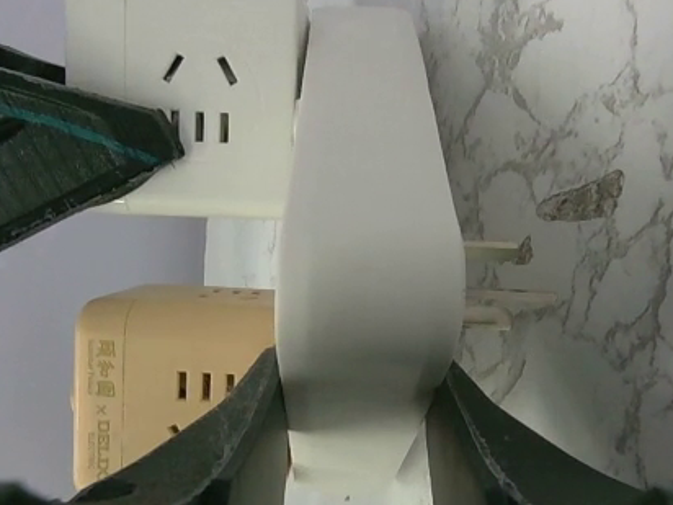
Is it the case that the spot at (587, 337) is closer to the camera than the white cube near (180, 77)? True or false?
true
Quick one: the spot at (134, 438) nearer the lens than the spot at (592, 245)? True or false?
false
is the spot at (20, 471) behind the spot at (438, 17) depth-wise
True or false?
true
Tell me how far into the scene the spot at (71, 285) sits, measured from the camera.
60.3 cm.
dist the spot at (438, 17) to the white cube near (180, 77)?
Straight line: 8.0 cm.
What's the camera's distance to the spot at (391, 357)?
About 11.5 cm.
